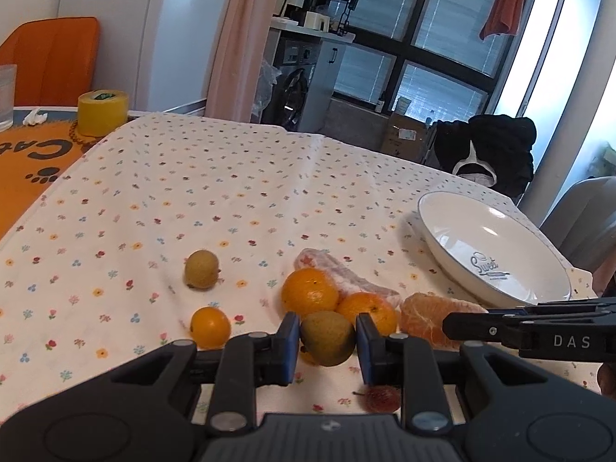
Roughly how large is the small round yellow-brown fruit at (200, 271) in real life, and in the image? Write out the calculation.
Real span ≈ 2.8 cm
Edge pixels: (200, 289), (202, 249)
Apparent span = √((202 - 200)² + (289 - 249)²) = 40 px
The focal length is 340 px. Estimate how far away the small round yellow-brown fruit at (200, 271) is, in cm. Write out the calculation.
Distance = focal length × real span / apparent span = 340 × 2.8 / 40 = 23.8 cm
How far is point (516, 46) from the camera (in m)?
2.011
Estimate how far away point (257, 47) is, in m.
1.144
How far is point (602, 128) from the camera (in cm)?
102.1
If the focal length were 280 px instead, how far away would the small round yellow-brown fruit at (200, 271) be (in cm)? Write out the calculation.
Distance = focal length × real span / apparent span = 280 × 2.8 / 40 = 19.6 cm
